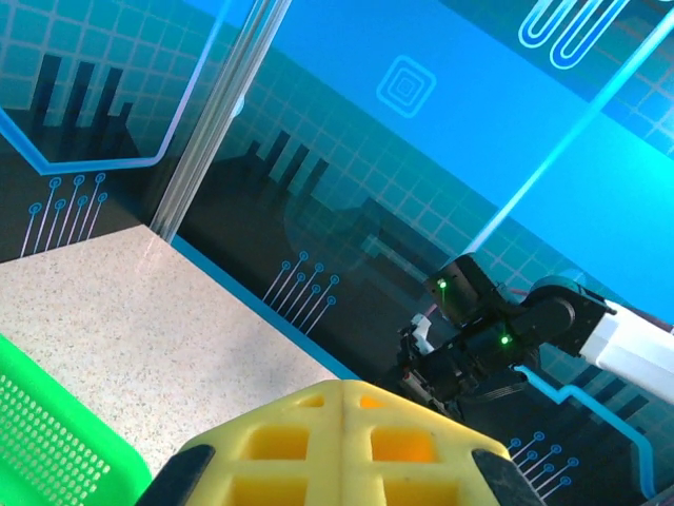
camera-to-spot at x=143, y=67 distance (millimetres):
549
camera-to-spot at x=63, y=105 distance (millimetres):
482
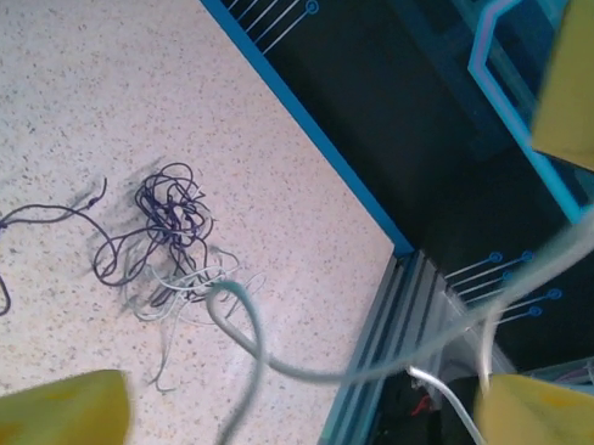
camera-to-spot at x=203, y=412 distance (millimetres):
360
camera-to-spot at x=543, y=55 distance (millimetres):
525
